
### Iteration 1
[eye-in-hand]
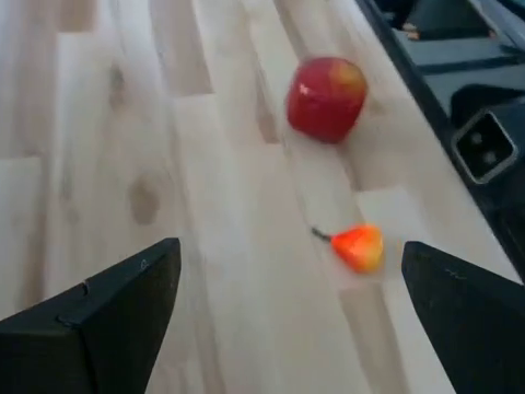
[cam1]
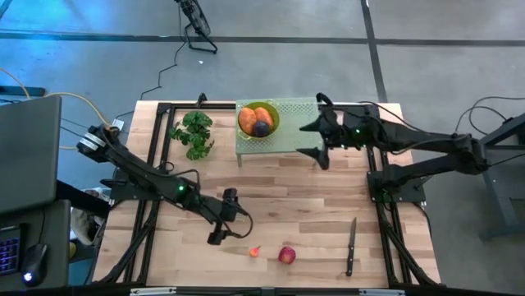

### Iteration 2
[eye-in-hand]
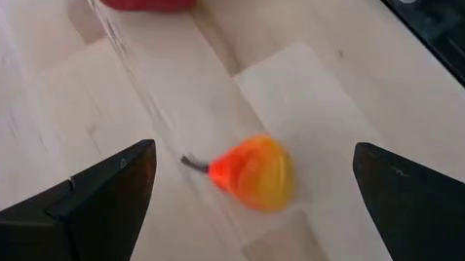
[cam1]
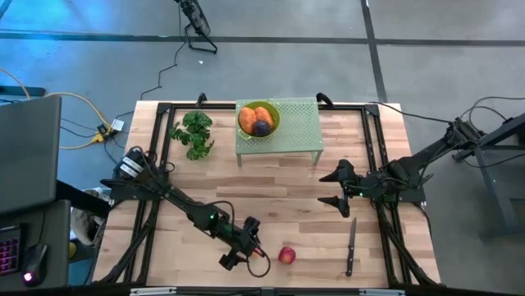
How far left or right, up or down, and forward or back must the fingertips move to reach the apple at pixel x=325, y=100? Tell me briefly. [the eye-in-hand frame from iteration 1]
Roughly 3.7cm right, 3.6cm up and 16.7cm forward.

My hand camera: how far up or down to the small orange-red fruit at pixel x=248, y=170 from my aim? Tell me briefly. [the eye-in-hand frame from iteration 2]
Should be 1.0cm down.

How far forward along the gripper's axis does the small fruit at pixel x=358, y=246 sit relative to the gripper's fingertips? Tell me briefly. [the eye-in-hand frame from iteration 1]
The small fruit at pixel x=358, y=246: 10.9cm.

